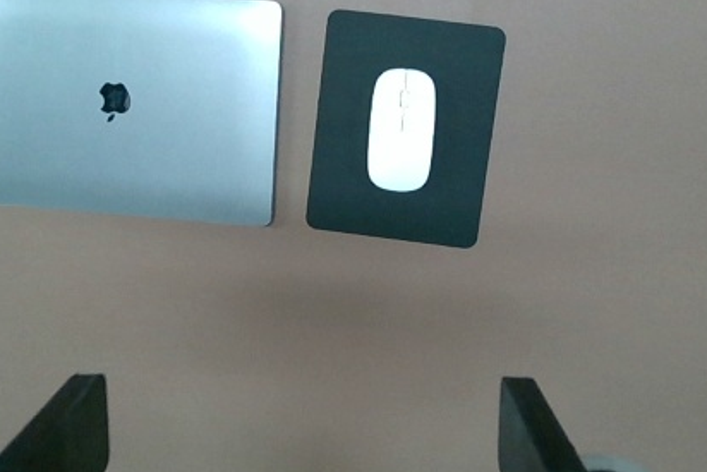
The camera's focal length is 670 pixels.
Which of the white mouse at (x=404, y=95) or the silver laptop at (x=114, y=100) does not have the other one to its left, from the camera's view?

The silver laptop

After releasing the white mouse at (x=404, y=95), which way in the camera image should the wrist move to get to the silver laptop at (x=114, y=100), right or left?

Left

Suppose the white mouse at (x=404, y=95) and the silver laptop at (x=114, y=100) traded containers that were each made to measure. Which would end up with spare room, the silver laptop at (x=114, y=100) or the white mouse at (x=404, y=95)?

The white mouse

